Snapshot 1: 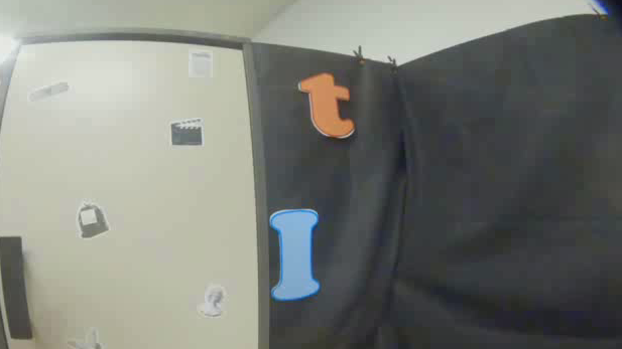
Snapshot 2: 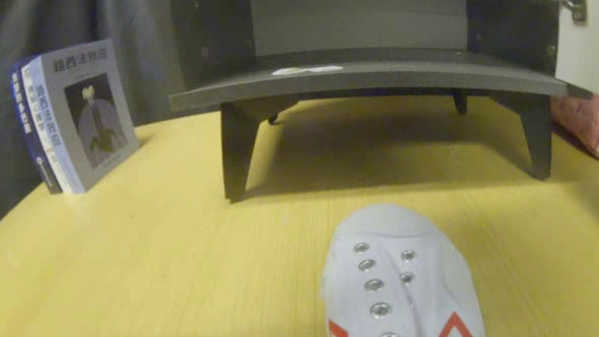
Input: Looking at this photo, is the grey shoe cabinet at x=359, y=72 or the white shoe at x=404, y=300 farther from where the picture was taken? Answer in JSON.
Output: {"answer": "grey shoe cabinet"}
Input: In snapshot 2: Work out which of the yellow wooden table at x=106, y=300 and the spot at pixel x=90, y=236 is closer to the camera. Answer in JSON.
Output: {"answer": "yellow wooden table at x=106, y=300"}
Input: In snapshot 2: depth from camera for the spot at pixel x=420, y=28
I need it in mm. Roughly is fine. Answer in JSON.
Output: {"answer_mm": 468}
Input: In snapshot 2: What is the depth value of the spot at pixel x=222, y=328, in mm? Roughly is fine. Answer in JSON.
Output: {"answer_mm": 185}
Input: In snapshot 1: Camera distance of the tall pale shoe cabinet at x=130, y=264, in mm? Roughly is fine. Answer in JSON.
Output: {"answer_mm": 321}
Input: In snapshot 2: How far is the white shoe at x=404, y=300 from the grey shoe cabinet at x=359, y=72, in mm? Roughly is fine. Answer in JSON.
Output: {"answer_mm": 183}
